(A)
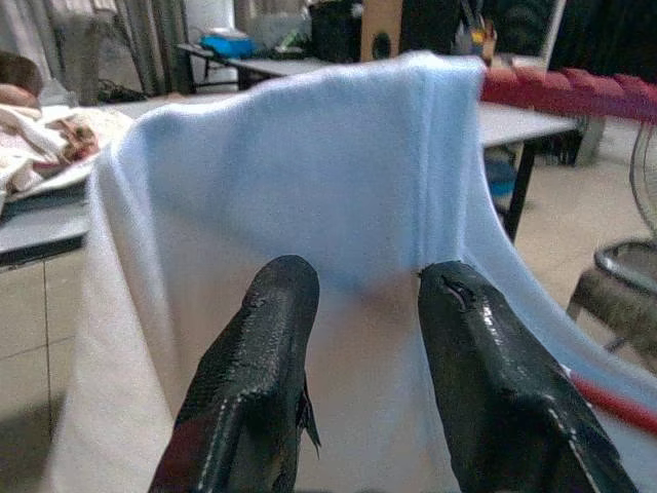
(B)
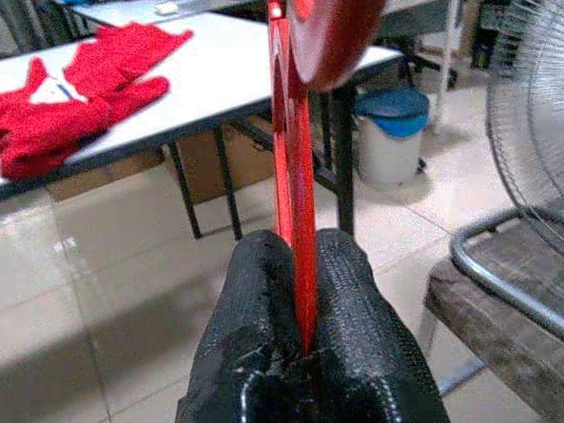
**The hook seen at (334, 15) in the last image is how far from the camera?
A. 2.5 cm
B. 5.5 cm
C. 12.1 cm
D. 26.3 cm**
B. 5.5 cm

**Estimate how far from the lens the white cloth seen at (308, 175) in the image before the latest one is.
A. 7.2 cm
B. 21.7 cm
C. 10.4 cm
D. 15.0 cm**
C. 10.4 cm

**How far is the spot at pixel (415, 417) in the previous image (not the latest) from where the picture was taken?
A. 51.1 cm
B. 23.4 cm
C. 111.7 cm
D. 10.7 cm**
D. 10.7 cm

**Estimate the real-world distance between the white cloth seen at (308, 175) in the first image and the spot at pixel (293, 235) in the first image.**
1.6 cm

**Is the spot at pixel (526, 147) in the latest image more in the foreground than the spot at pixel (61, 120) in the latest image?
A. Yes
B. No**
B. No

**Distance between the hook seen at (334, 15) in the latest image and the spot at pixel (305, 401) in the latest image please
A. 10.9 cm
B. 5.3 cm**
B. 5.3 cm

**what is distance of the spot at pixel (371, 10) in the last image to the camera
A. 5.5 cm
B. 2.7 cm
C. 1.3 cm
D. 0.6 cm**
A. 5.5 cm

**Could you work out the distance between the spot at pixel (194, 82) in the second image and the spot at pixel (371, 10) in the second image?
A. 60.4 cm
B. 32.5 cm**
A. 60.4 cm

